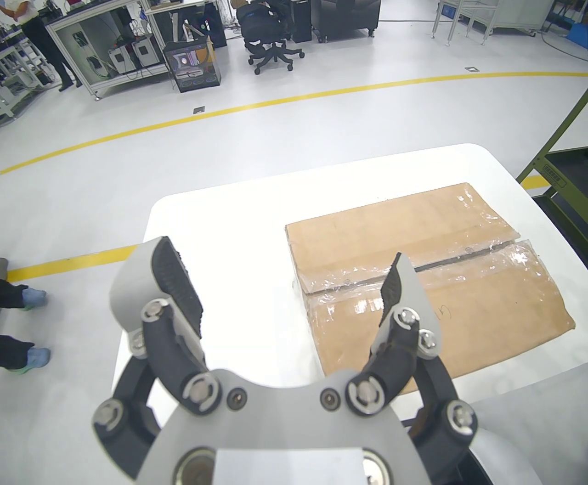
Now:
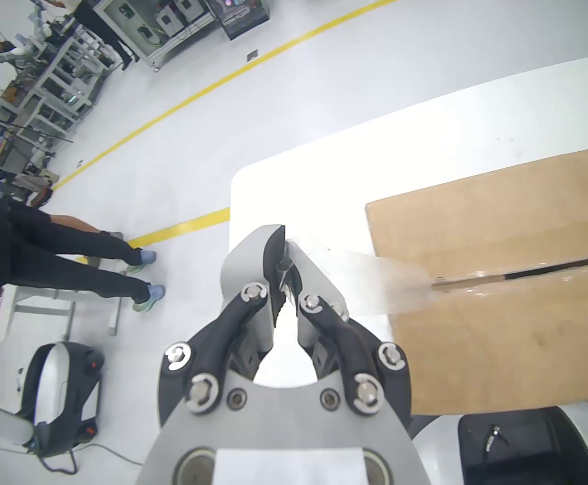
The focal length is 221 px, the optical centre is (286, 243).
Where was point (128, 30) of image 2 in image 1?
[77, 56]
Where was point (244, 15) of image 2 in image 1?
[197, 75]
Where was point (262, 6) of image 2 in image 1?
[215, 73]
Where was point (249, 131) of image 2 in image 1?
[185, 172]
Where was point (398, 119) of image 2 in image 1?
[308, 175]
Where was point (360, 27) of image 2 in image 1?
[294, 110]
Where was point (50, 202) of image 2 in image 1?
out of view
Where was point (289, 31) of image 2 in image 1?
[235, 99]
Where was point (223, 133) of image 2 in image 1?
[157, 170]
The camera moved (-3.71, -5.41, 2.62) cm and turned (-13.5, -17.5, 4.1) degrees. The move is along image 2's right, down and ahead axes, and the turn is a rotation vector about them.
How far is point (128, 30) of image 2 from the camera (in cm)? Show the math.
Same point in image 1: (77, 56)
Lens distortion: too large to triangulate
Estimated depth: about 229.5 cm
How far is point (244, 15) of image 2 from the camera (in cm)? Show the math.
Same point in image 1: (197, 75)
Lens distortion: too large to triangulate
Estimated depth: about 201.7 cm
